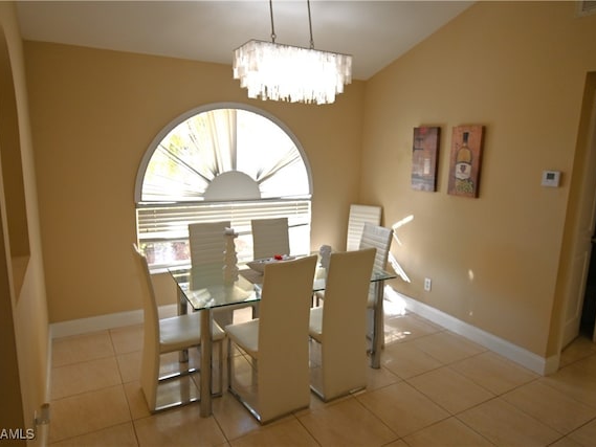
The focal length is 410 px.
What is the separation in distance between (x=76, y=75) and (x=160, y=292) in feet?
6.65

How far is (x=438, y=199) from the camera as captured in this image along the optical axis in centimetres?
393

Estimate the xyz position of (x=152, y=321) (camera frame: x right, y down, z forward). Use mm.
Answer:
(-899, 608, 2538)

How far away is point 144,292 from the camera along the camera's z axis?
2540 mm

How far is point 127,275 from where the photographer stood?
3783 mm

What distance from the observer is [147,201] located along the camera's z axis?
12.5ft

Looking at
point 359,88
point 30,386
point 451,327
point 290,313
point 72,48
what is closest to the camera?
point 30,386

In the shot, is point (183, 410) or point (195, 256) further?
point (195, 256)

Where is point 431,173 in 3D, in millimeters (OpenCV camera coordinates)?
(1275, -482, 3943)

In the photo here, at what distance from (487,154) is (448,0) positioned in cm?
130

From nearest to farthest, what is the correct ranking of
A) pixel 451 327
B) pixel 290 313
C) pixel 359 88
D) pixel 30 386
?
pixel 30 386 < pixel 290 313 < pixel 451 327 < pixel 359 88

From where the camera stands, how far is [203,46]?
3559mm

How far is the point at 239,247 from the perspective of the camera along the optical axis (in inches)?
173

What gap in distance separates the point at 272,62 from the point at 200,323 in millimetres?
1664

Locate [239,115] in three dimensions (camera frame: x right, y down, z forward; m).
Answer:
(-0.59, -1.08, 4.11)

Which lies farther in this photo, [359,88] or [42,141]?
[359,88]

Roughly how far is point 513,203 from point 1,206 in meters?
3.32

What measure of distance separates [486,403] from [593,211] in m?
1.92

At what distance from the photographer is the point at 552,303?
122 inches

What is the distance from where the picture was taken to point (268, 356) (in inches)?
96.2

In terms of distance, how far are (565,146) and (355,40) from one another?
6.50ft

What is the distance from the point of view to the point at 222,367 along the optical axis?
2841 millimetres

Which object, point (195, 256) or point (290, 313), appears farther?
point (195, 256)
